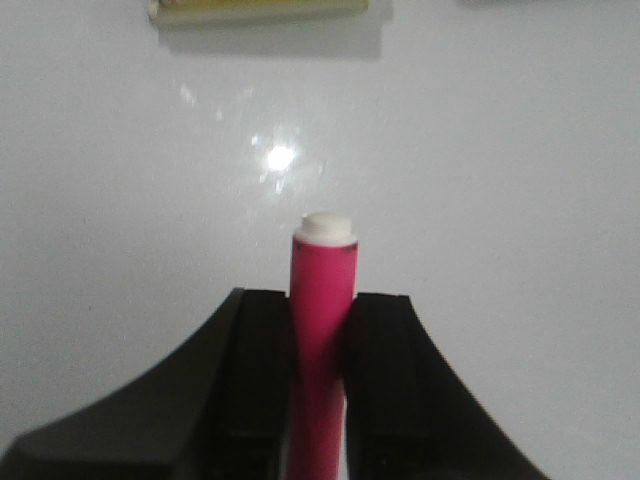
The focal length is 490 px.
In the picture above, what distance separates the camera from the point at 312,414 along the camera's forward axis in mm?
112

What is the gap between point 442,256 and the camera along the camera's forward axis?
295 mm

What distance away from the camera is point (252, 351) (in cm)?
9.2

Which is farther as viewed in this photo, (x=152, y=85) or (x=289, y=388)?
(x=152, y=85)

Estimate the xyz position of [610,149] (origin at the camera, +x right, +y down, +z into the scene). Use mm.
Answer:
(182, -43, 312)

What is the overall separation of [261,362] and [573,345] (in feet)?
0.801

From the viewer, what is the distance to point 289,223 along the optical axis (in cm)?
30.6

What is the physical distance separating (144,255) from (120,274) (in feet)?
0.058

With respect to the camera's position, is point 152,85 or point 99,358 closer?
point 99,358

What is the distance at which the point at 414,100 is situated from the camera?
0.329 m

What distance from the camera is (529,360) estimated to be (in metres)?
0.274

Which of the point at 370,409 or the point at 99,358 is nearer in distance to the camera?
the point at 370,409

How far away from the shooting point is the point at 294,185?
314 millimetres

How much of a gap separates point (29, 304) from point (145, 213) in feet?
0.280

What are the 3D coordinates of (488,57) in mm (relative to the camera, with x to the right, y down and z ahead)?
(114, -109, 336)

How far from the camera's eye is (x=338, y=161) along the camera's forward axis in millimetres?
318

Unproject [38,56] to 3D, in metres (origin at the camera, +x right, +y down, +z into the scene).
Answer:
(-0.202, -0.115, 0.354)

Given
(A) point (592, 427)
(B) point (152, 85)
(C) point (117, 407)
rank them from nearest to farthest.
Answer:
(C) point (117, 407) < (A) point (592, 427) < (B) point (152, 85)

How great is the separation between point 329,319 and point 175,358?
0.034 m

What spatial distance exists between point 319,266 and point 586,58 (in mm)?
313

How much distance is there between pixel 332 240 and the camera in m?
0.104

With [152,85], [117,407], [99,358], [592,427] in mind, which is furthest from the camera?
[152,85]

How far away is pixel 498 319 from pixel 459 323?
22 mm
